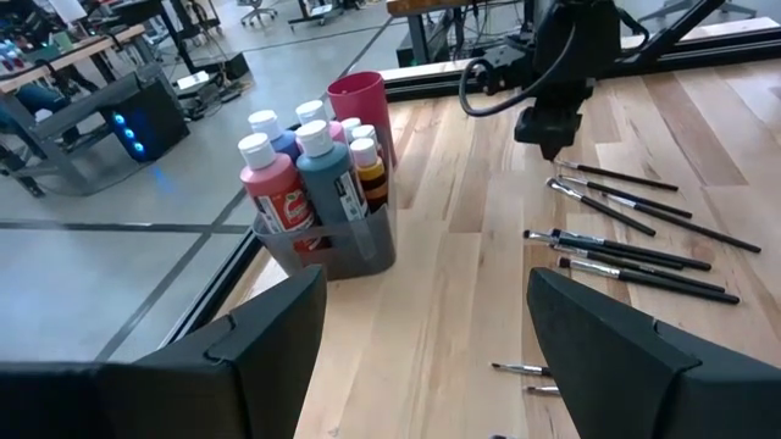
[request] If the dark handle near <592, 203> were slid to the white cap near <313, 134>, which way would it move in the image, down or up?
[reply] up
[request] Imagine someone sliding the dark handle over to the white cap near <313, 134>. Right or left, in the image?
[reply] left
